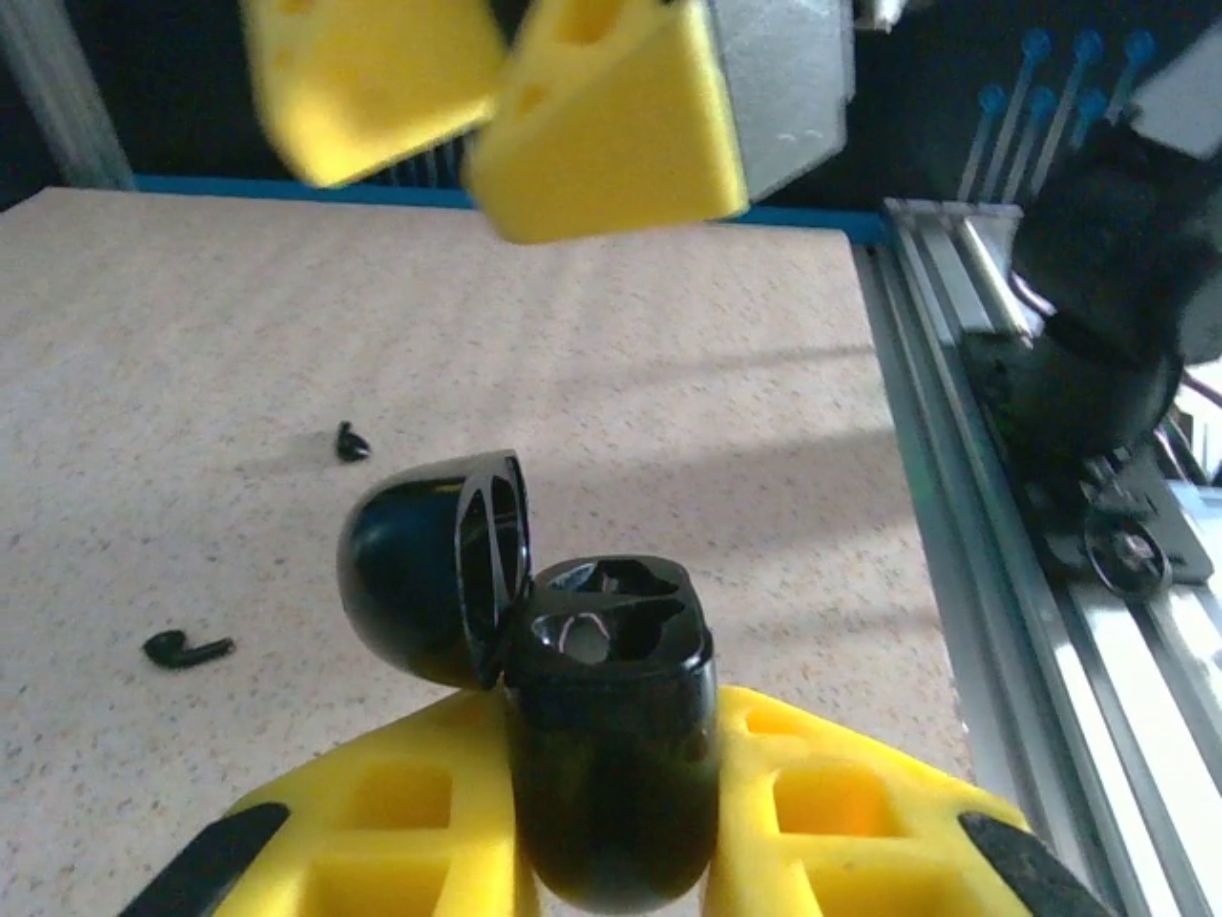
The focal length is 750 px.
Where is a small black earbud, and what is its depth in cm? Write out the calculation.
Pixel: (167, 648)
Edge pixels: (144, 650), (231, 650)
Span in the image = 231 − 144 = 87 px
Physical span ≈ 3.2 cm
Depth = focal length × physical span / span in the image = 750 × 3.2 / 87 = 27.6 cm
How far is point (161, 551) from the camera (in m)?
0.338
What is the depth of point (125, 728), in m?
0.272
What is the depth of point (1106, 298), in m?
0.303
